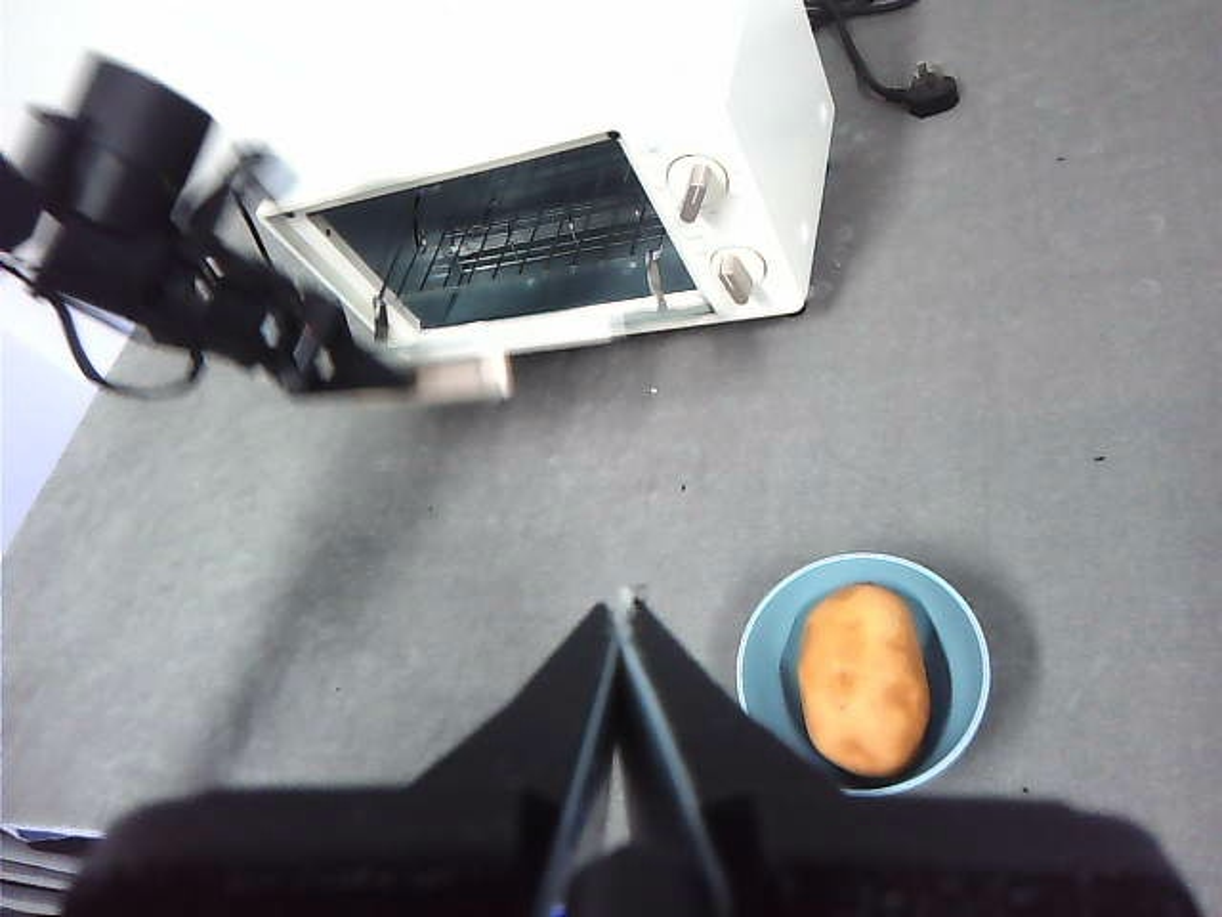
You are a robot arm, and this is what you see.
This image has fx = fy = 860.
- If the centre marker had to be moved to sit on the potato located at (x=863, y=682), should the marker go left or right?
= right
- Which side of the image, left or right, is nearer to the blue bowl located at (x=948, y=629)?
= right
